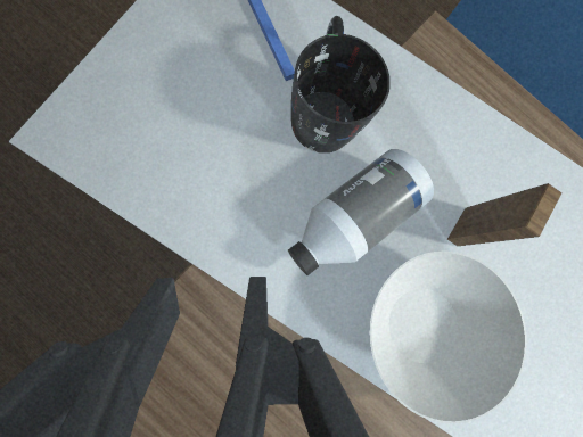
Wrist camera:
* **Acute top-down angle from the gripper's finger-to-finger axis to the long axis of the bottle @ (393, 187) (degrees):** 37
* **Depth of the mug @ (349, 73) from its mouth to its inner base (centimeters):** 8.1
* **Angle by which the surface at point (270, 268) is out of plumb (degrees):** 90
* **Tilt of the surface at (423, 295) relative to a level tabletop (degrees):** 1
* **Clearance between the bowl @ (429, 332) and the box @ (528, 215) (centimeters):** 1.9
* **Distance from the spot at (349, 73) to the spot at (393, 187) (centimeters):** 12.6
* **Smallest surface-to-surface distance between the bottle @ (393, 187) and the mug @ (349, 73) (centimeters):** 3.0
